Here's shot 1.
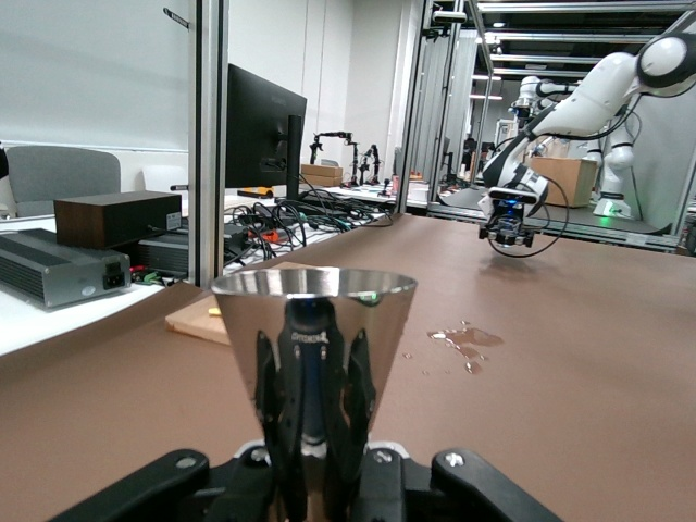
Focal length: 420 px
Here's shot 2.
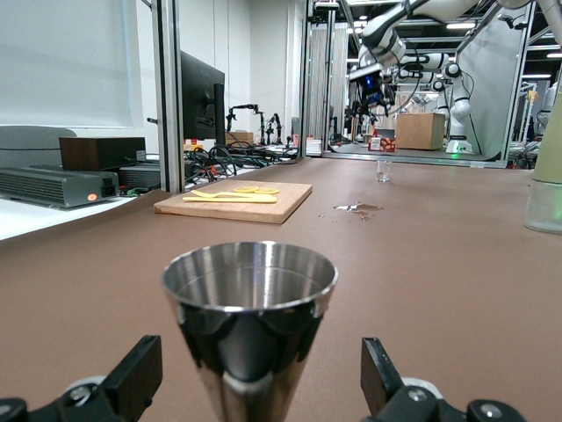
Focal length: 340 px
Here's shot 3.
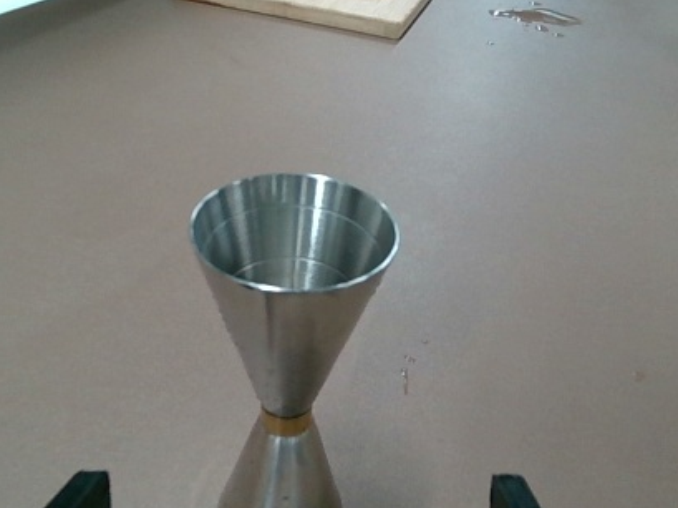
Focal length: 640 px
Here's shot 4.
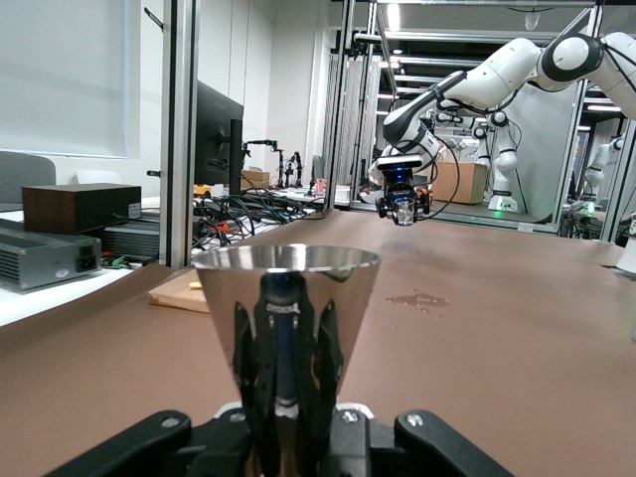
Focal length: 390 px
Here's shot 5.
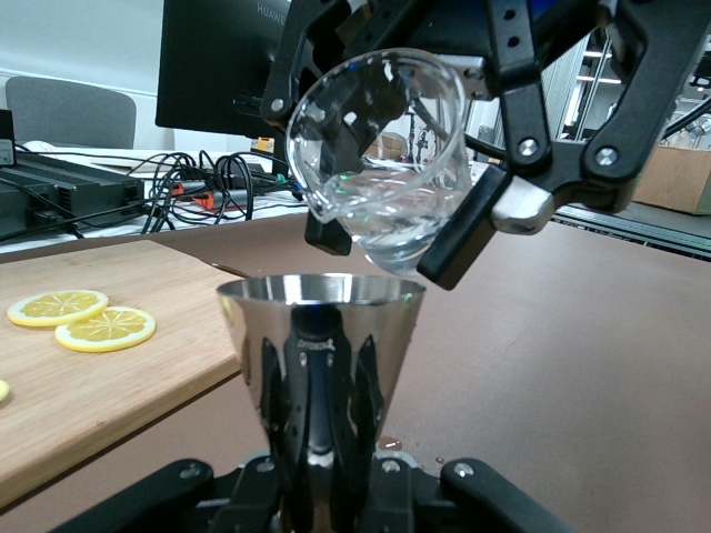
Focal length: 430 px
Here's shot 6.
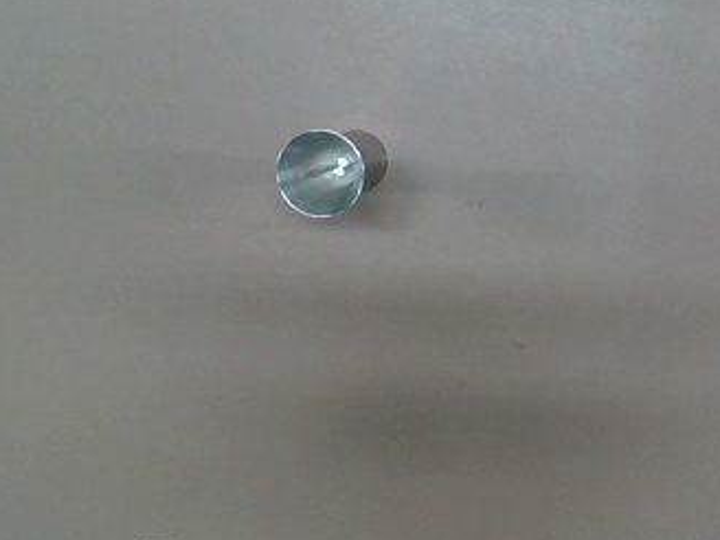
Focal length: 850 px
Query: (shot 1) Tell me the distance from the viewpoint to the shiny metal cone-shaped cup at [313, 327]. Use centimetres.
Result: 8.5 cm
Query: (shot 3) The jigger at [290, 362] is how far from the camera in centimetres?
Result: 15.2 cm
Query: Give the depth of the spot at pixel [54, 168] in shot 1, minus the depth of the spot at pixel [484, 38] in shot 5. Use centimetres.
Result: 181.7 cm
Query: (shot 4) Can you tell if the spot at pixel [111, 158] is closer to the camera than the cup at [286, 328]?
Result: No
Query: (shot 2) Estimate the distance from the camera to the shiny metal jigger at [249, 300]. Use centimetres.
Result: 16.3 cm
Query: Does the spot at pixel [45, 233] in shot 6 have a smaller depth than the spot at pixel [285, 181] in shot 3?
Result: No
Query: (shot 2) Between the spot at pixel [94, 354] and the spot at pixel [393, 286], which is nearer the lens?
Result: The spot at pixel [94, 354]
